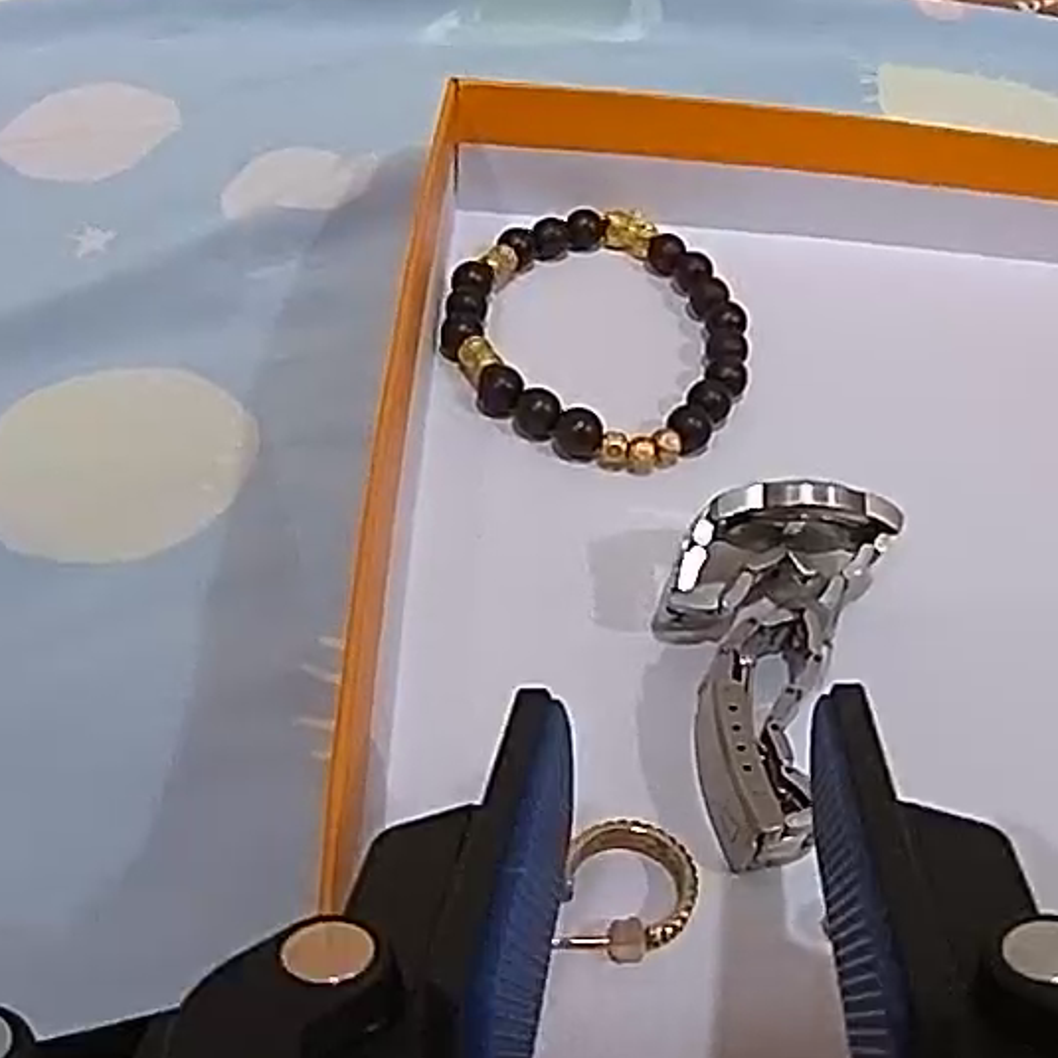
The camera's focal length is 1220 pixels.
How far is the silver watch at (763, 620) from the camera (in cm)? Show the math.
Real size: about 4.9 cm
Opposite edges: (707, 812), (804, 480)
Size in the image = sqrt((804 - 707)^2 + (812 - 480)^2) = 346 px
Depth = focal length * real size / size in the image = 1220 * 4.9 / 346 = 17.3 cm
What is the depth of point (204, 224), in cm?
23.4
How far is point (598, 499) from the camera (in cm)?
19.7
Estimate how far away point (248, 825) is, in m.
0.142
